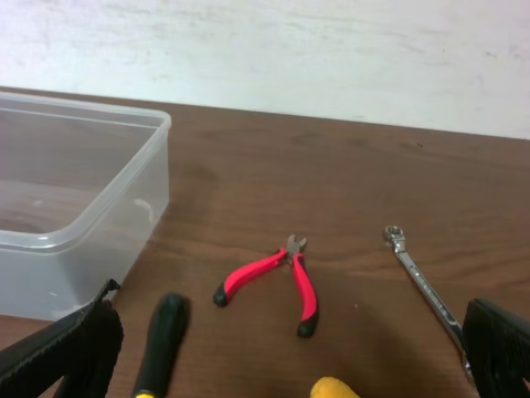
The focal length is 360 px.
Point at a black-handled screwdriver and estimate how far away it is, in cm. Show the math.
Location: (167, 324)
Edges: (147, 342), (176, 351)
Apparent size = sqrt((176 - 147)^2 + (351 - 342)^2) = 30 px
True size ≈ 2.1 cm
Depth = focal length * true size / apparent size = 360 * 2.1 / 30 = 25.2 cm
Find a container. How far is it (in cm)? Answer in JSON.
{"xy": [54, 164], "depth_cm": 36.9}
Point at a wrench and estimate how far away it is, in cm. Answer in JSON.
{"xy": [393, 233], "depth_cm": 37.3}
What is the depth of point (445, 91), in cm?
54.9
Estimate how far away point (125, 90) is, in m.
0.58
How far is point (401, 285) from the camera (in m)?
0.32
